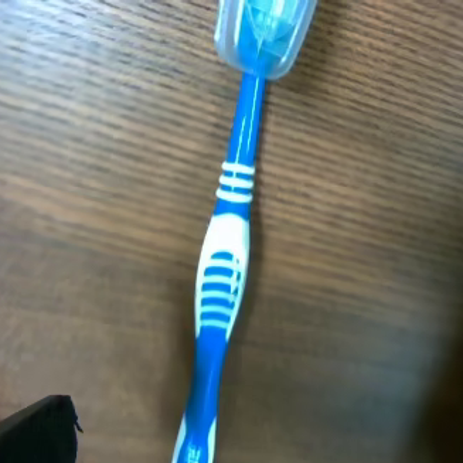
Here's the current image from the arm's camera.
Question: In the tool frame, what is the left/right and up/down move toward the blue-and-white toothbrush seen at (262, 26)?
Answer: Move 1 centimeter left and 7 centimeters up.

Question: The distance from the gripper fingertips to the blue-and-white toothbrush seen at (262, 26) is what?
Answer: The gap is 8 centimeters.

